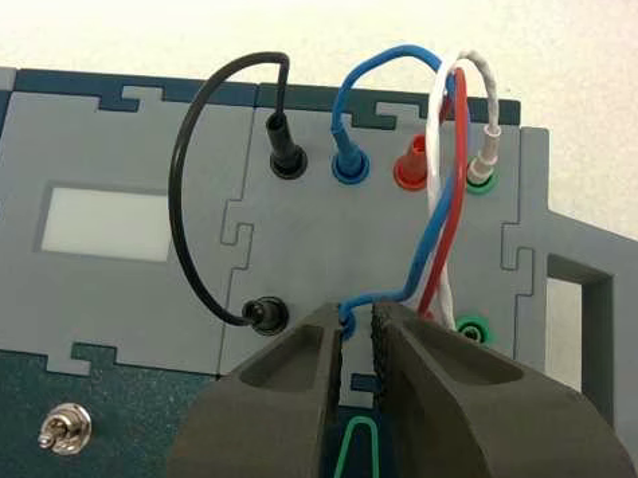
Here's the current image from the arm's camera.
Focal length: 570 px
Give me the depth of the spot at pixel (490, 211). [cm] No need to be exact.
20cm
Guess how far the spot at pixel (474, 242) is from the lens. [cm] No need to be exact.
20cm
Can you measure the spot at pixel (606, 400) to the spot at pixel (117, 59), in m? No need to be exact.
0.29m
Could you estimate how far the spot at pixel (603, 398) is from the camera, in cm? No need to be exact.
19cm
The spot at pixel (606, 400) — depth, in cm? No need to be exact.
19cm
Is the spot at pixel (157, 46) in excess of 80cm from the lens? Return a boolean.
False
